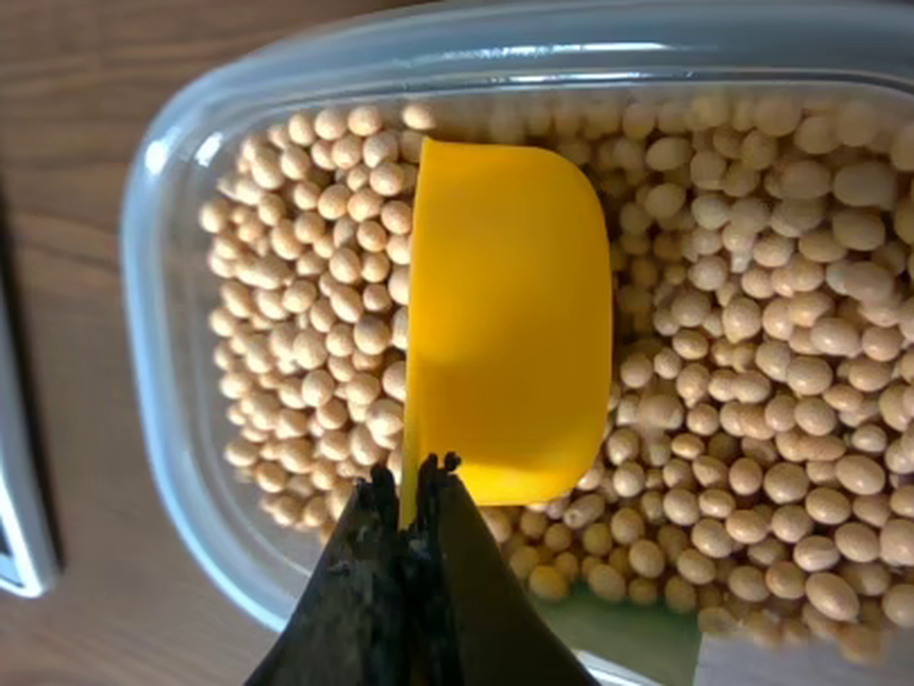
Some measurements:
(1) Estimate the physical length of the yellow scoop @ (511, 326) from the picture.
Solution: roughly 5.7 cm
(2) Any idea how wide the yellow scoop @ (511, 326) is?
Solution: roughly 3.2 cm
